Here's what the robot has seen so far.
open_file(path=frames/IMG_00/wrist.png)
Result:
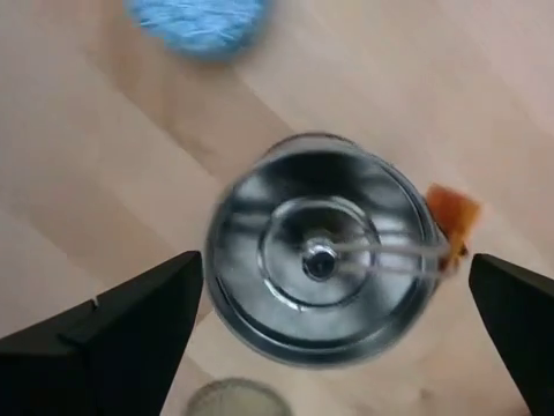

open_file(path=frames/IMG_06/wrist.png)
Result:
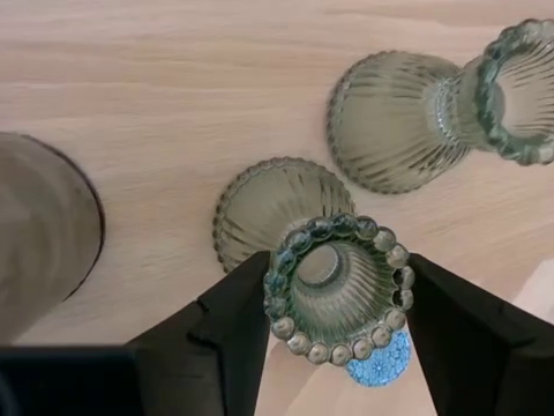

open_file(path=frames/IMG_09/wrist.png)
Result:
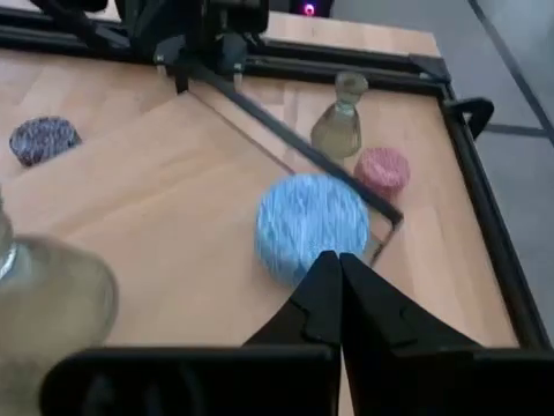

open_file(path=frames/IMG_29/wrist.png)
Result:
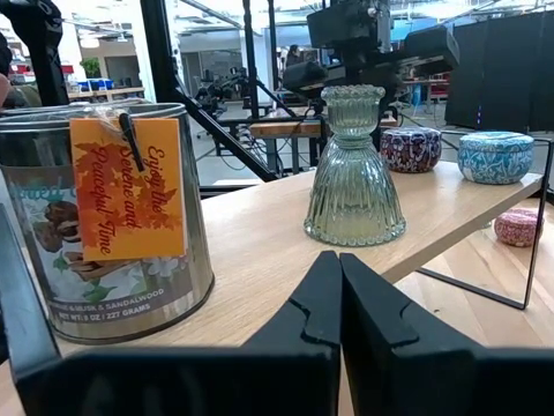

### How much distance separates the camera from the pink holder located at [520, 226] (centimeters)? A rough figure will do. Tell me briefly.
It's about 50 cm away.

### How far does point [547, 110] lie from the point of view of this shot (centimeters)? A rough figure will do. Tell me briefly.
About 413 cm.

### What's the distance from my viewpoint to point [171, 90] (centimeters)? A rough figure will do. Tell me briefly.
The camera is 75 cm from point [171, 90].

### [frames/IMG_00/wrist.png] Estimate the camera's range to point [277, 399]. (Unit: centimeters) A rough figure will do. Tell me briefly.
It's about 23 cm away.

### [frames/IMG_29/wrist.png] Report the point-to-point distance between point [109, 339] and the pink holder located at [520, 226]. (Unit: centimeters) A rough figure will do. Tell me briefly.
About 54 cm apart.

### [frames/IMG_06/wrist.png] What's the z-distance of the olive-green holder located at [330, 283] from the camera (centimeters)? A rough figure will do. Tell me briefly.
Somewhere near 11 cm.

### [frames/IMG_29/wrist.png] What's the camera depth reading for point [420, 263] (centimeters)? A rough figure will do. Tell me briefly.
It's roughly 22 cm from the lens.

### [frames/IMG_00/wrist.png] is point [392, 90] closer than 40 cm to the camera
yes

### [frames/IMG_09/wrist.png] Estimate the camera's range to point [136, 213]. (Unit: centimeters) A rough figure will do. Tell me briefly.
Approximately 24 cm.

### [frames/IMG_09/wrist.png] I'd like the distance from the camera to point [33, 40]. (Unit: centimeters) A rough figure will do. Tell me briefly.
Roughly 54 cm from the viewpoint.

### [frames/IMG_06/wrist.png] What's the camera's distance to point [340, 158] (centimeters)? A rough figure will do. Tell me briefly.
18 cm from the camera.

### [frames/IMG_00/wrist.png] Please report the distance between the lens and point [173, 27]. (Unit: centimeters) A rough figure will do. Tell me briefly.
About 16 cm.

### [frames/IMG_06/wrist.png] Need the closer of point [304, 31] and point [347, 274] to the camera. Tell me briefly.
It's point [347, 274].

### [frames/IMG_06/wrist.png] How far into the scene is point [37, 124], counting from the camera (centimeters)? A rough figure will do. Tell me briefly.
Its depth is about 16 cm.

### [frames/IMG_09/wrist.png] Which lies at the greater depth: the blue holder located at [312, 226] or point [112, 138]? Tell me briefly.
Probably point [112, 138].

